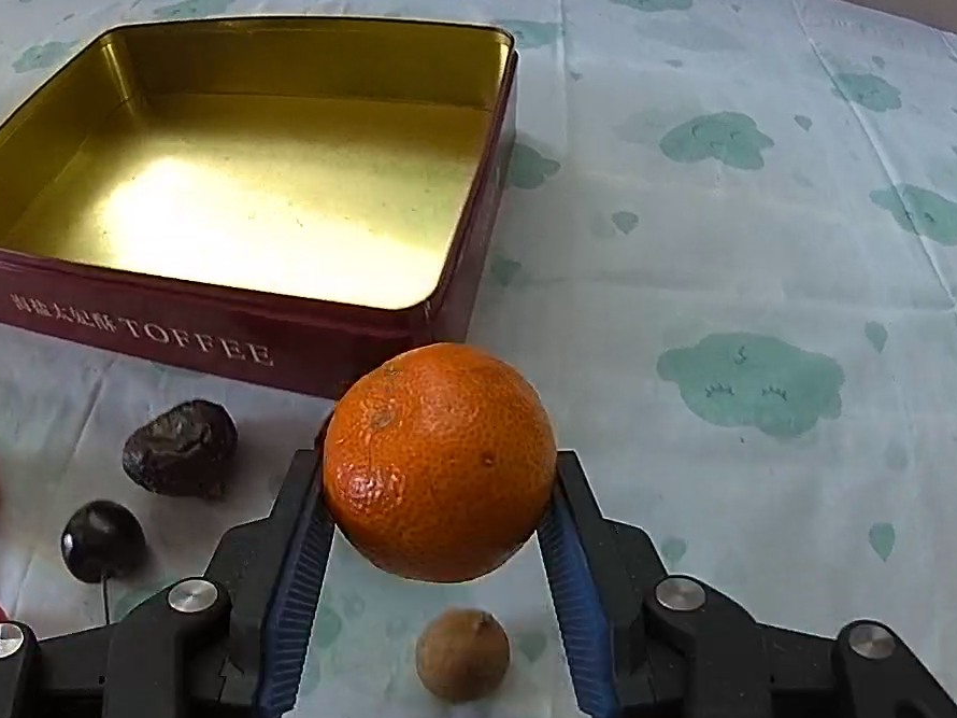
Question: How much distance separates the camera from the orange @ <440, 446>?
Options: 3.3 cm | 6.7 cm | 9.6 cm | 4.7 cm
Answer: 9.6 cm

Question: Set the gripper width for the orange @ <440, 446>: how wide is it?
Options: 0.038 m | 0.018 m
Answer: 0.038 m

